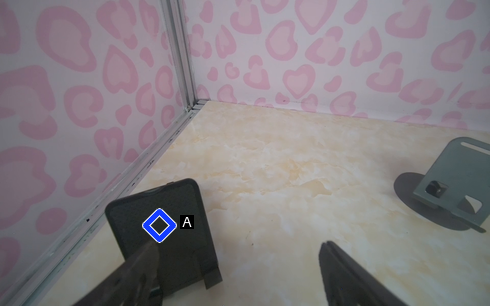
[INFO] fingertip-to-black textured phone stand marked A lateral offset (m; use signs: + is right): -0.06
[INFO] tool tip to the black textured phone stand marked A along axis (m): 0.04
